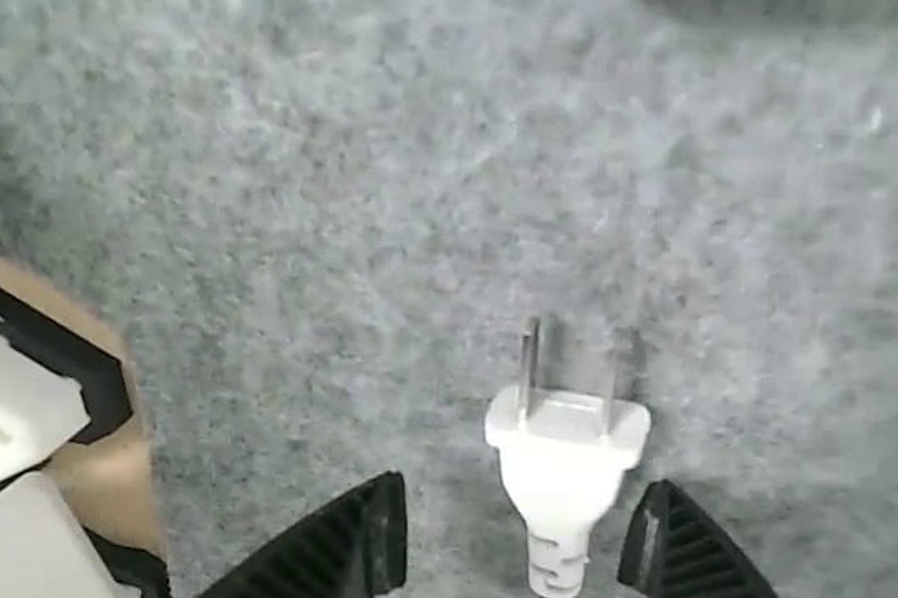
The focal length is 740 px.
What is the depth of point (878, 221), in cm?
9.9
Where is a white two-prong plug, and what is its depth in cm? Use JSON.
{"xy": [567, 444], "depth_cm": 11.7}
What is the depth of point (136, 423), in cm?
15.1
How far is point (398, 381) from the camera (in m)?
0.129
